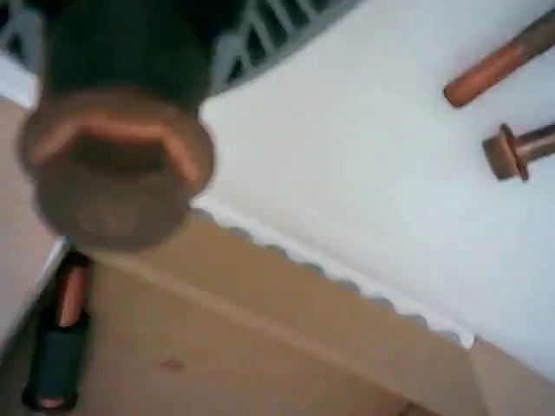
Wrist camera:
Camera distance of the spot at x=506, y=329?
~29.6 cm
